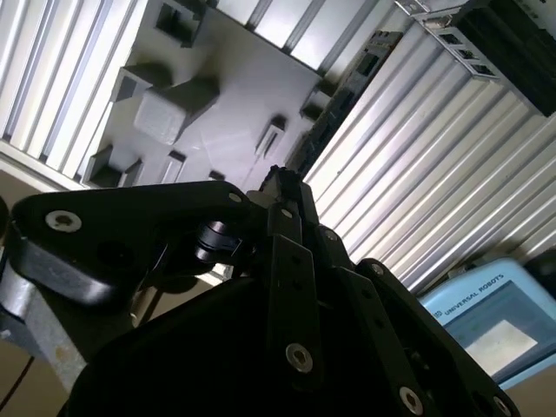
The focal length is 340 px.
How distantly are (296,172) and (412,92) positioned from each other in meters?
0.24

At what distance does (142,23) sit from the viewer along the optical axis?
314mm

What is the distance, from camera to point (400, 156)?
368 mm

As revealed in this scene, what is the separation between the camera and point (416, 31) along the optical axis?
0.32m

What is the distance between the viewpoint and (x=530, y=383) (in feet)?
1.72

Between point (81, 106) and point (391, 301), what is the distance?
0.37 metres

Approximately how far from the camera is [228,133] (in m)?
0.35

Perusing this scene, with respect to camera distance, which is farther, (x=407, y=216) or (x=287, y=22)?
(x=407, y=216)

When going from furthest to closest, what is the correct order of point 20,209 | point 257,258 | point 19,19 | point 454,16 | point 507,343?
point 507,343 → point 19,19 → point 454,16 → point 257,258 → point 20,209

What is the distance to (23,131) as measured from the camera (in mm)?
366

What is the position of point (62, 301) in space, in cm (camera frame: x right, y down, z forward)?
(-4.1, 1.8, 6.5)

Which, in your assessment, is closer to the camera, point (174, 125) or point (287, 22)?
point (174, 125)

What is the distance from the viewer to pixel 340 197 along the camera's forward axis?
1.279 feet

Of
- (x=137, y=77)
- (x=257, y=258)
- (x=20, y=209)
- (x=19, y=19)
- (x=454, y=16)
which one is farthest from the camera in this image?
(x=19, y=19)

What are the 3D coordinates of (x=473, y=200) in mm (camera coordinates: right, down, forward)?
(225, -9, 389)

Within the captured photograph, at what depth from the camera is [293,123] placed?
1.142 feet

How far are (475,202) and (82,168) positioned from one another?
44.8cm

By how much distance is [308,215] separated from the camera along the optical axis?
13.5 cm

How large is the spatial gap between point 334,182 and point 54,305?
339 mm

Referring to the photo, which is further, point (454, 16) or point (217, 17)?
point (217, 17)

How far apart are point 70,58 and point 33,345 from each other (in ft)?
1.14

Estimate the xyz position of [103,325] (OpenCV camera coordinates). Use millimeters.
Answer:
(-33, 22, 65)

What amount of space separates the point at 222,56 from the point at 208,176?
0.12 m
